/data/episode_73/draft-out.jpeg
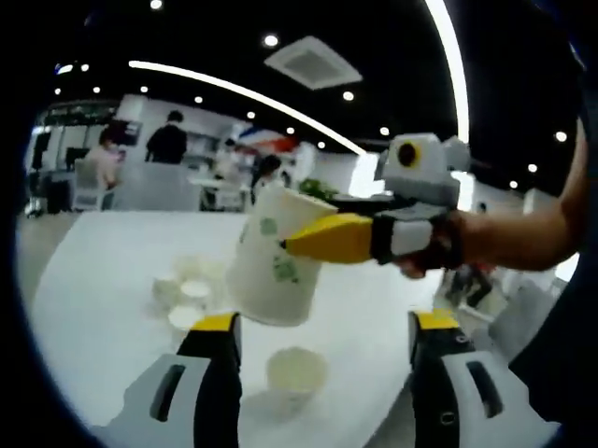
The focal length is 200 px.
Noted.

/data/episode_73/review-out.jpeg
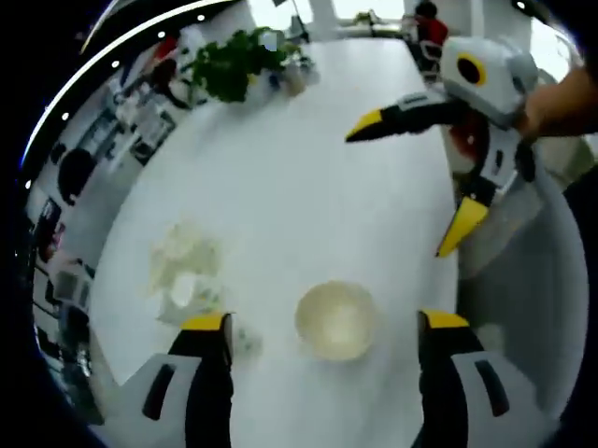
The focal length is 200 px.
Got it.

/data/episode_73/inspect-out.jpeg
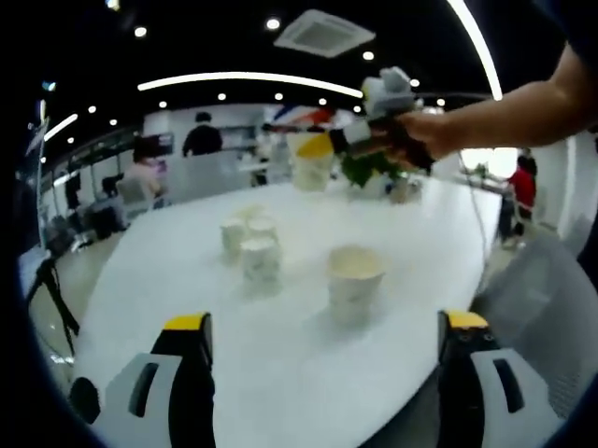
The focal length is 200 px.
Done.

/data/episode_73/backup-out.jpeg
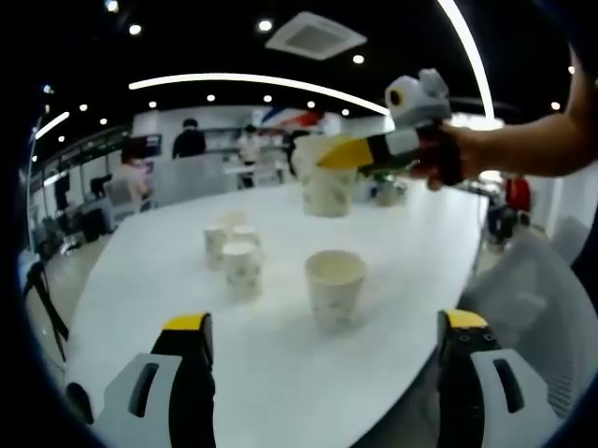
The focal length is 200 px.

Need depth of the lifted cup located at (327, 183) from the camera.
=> 19.1 centimeters.
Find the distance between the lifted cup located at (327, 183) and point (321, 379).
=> 20.7 centimeters.
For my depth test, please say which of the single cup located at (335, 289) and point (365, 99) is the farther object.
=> Point (365, 99).
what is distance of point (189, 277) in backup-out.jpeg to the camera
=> 32.5 centimeters.
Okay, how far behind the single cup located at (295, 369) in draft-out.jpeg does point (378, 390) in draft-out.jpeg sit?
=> 5.5 centimeters.
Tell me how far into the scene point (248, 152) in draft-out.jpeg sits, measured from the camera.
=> 482.5 centimeters.
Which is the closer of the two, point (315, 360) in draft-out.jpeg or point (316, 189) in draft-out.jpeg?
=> Point (315, 360) in draft-out.jpeg.
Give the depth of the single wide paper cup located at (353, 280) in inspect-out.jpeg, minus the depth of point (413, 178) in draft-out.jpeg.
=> 3.3 centimeters.
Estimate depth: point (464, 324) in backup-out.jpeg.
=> 7.8 centimeters.
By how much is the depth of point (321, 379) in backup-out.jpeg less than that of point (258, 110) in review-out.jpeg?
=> 38.8 centimeters.
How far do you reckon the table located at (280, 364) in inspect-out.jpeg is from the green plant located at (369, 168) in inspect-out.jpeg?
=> 77.5 centimeters.
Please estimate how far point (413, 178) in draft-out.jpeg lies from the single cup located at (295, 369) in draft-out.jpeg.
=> 23.7 centimeters.
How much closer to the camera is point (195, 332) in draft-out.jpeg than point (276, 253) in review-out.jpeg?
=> 21.8 centimeters.
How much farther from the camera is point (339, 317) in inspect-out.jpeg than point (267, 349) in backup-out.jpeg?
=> 3.4 centimeters.
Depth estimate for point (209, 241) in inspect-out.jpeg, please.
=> 47.9 centimeters.
